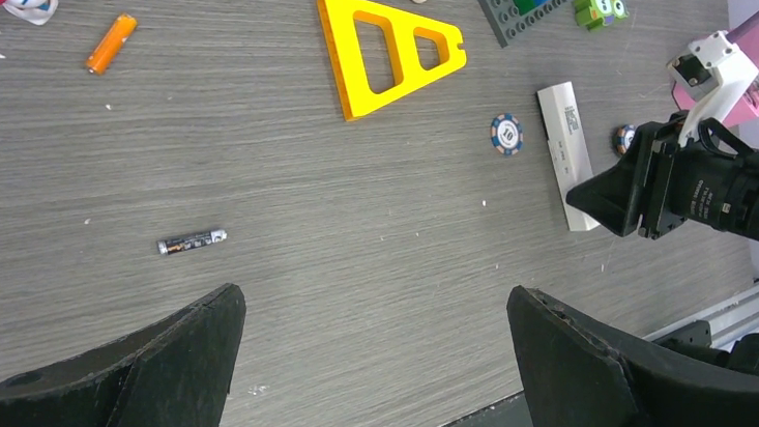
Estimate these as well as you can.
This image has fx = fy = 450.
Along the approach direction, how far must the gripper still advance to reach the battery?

0.11 m

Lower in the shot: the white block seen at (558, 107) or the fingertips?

the fingertips

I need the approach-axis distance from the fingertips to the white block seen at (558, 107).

0.30 m

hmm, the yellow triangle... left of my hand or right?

right

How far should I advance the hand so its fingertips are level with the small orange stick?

0.19 m

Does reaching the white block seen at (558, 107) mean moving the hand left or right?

right

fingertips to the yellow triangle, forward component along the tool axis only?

0.29 m

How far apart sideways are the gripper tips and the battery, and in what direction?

0.13 m to the left

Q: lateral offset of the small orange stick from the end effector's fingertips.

0.16 m to the left

